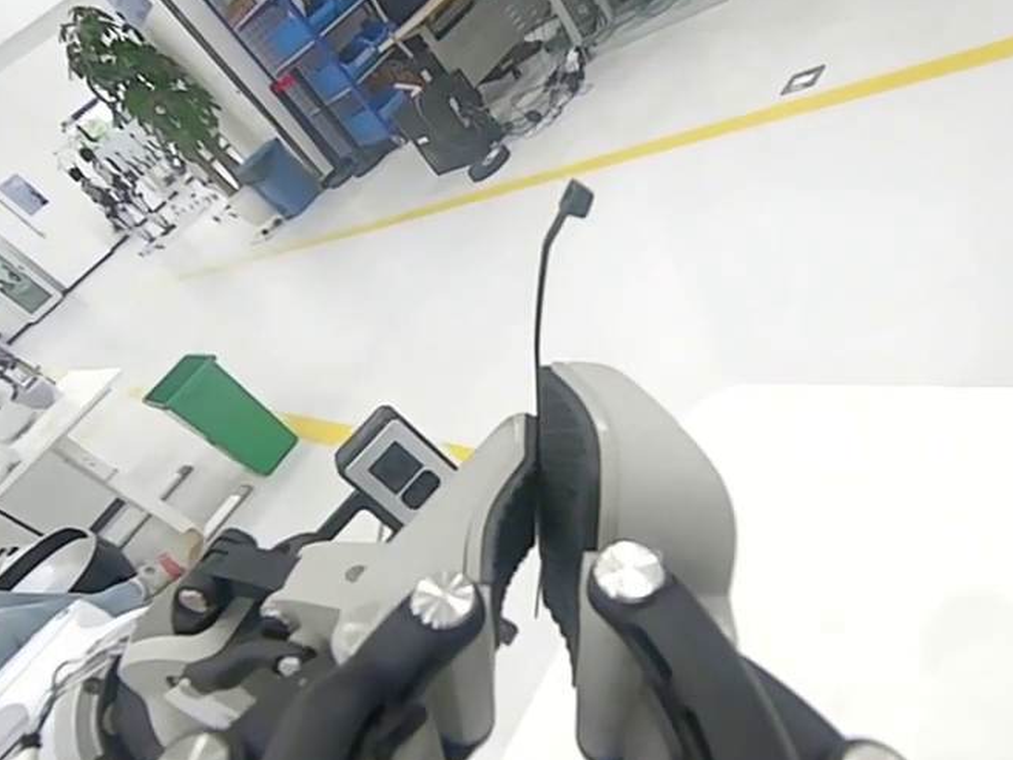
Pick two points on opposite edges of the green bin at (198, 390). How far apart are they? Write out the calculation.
True span ≈ 48.6 cm
Edges: (168, 372), (288, 450)
Span in pixels = √((288 − 168)² + (450 − 372)²) = 143 px
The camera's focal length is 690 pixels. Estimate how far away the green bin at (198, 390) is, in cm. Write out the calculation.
Distance from the camera = focal length × true span / span in pixels = 690 × 48.6 / 143 = 234.5 cm
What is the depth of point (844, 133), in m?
2.002
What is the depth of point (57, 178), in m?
5.891
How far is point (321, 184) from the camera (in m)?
5.032
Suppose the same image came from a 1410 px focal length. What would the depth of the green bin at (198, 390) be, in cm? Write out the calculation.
Distance from the camera = focal length × true span / span in pixels = 1410 × 48.6 / 143 = 479.2 cm
